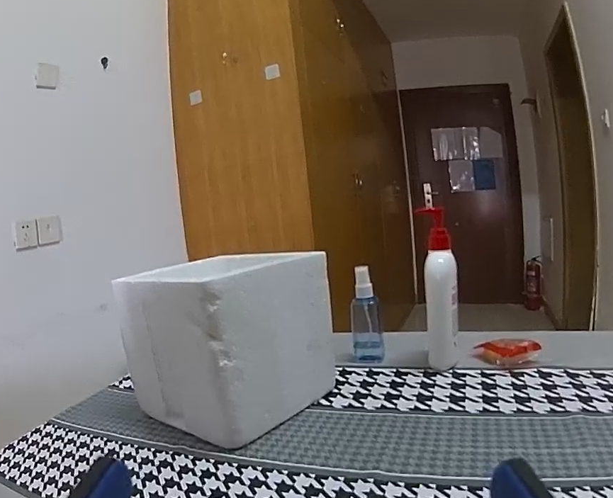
**Question:** Looking at this photo, would you say the spot at pixel (324,86) is nearer to the camera than the spot at pixel (210,385)?
[A] Yes [B] No
**Answer:** [B]

**Question:** Compared with the spot at pixel (543,211), is the spot at pixel (130,29) closer to the camera?
[A] Yes [B] No
**Answer:** [A]

**Question:** What's the depth to the spot at pixel (363,402)?
[A] 0.72 m [B] 0.45 m [C] 1.17 m
**Answer:** [B]

